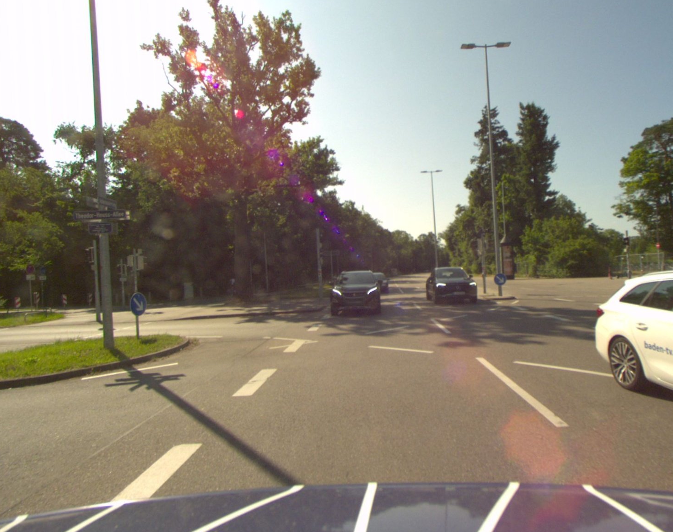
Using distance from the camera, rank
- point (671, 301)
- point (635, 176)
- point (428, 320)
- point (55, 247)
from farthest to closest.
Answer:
point (635, 176)
point (55, 247)
point (428, 320)
point (671, 301)

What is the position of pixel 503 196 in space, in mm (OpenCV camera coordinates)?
(26168, -10799, 63276)

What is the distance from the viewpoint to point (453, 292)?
1802cm

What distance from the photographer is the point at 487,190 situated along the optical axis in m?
76.1

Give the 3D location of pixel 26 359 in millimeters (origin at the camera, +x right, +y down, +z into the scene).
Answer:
(-6843, 2101, 10009)

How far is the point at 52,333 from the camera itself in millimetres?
16742

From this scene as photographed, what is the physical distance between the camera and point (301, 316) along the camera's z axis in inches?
651

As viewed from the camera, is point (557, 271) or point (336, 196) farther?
point (336, 196)

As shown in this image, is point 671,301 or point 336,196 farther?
point 336,196

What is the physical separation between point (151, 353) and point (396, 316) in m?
8.29

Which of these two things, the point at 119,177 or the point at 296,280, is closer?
the point at 119,177

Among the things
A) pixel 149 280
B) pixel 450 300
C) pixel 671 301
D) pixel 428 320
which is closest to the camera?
pixel 671 301

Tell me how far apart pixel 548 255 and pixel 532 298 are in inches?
1178

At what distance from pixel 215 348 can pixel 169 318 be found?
989 centimetres

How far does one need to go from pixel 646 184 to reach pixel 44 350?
68150 mm

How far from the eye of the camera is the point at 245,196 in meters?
24.7

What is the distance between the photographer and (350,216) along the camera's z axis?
77332mm

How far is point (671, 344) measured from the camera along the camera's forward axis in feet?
12.5

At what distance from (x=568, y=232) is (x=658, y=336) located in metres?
45.9

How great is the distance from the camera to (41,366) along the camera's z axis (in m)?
8.66

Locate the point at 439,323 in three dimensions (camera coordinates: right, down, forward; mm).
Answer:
(3129, 1727, 12329)

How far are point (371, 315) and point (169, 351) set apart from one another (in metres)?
7.87

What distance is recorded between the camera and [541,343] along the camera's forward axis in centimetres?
849
